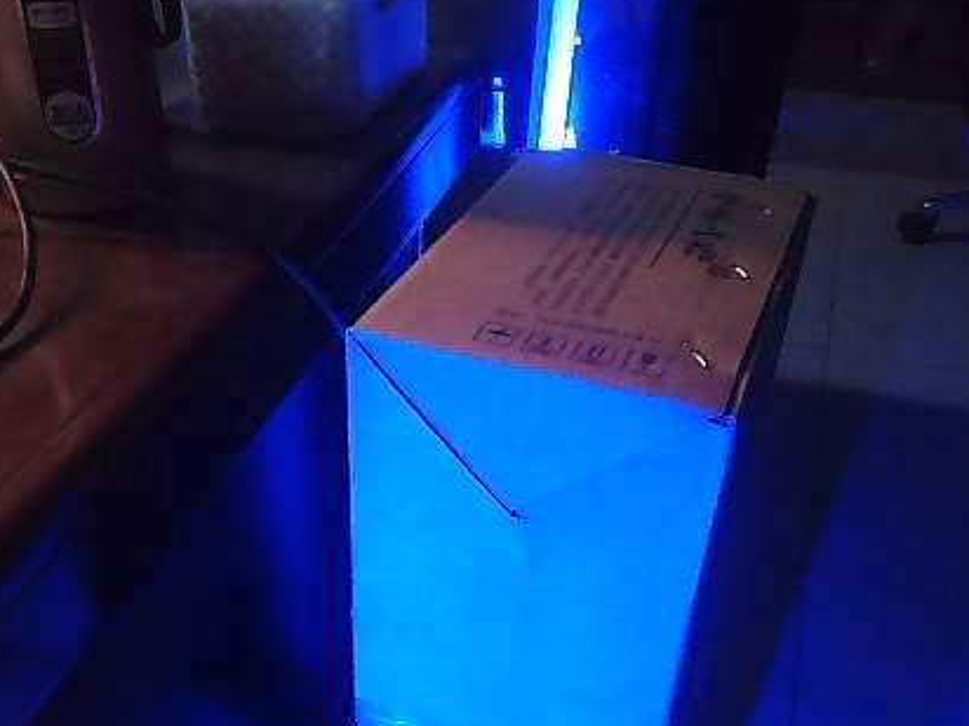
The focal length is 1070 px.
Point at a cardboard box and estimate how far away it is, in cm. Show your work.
Location: (572, 558)
Opposite edges: (354, 573), (682, 655)
Size in pixels = √((682 − 354)² + (655 − 573)²) = 338 px
True size ≈ 11.2 cm
Depth = focal length × true size ÷ size in pixels = 1070 × 11.2 ÷ 338 = 35.5 cm
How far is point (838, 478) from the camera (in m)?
1.623
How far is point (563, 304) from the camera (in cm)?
32.4
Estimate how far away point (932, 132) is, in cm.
277.7
